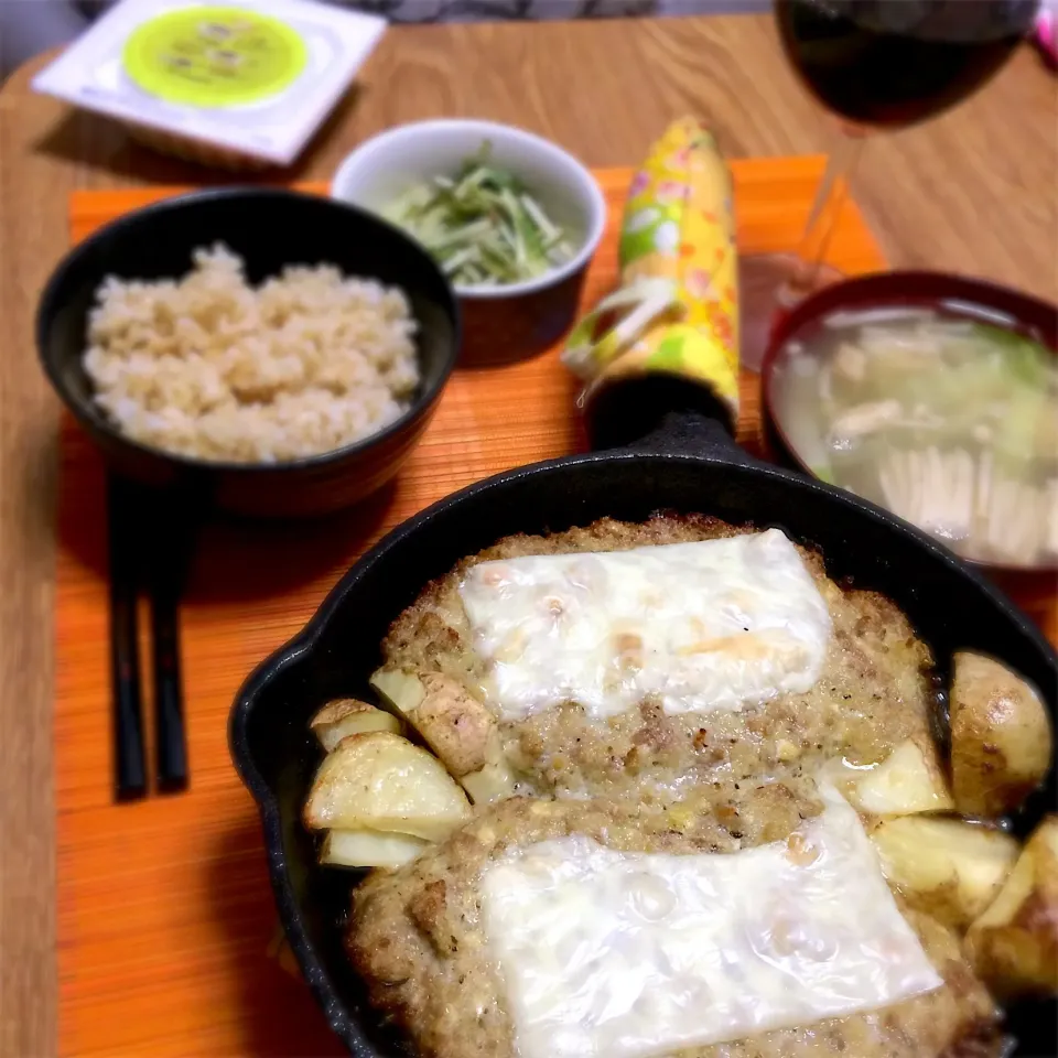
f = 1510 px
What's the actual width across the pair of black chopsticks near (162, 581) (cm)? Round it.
2
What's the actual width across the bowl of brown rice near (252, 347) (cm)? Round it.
13
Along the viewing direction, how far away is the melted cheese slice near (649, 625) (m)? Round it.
0.36
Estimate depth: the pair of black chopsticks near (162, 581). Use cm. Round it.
43
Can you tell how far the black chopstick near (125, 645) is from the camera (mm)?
418
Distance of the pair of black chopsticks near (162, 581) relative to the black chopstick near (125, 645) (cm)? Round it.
2
